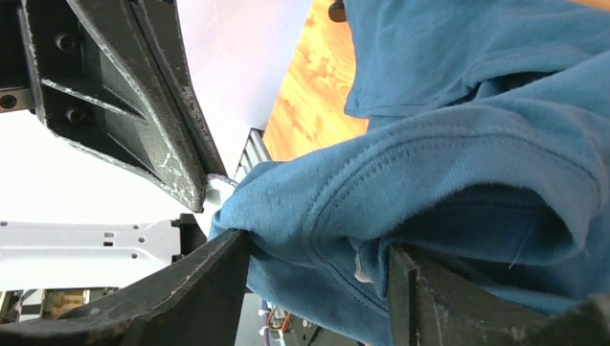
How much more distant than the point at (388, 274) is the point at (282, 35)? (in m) About 0.541 m.
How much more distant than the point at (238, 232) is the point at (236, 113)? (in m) About 0.589 m.
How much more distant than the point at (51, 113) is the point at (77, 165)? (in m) About 0.512 m.
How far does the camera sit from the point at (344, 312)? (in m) About 0.142 m.
